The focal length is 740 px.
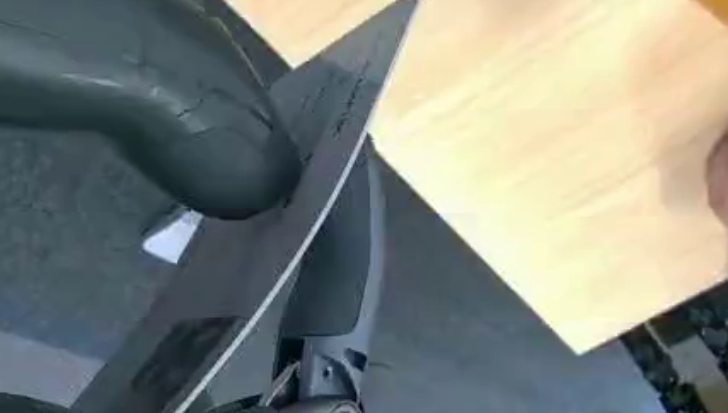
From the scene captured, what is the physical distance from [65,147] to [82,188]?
0.108m

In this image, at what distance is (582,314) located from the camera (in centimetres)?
55.0

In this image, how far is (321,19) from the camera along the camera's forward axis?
0.276 metres

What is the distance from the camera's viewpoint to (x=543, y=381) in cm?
279.0

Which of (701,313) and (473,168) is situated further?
(701,313)

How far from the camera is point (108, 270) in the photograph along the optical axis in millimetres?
1489

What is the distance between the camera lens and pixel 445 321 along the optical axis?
2161 millimetres

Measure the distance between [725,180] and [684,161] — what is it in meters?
0.023

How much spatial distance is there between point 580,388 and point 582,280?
2.664m

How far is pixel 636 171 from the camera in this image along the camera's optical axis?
0.425 m

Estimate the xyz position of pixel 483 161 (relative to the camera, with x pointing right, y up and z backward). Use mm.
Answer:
(57, 21, -372)

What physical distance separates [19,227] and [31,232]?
0.086 feet

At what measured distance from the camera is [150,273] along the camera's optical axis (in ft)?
5.065

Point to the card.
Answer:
(265, 231)

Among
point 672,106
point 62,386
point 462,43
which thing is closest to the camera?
point 462,43

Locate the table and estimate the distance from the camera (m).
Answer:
(505,94), 0.341 m

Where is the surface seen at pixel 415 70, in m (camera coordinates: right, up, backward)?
(0.020, 0.055, -0.311)

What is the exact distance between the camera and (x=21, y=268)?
138.9cm

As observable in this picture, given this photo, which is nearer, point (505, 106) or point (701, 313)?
point (505, 106)
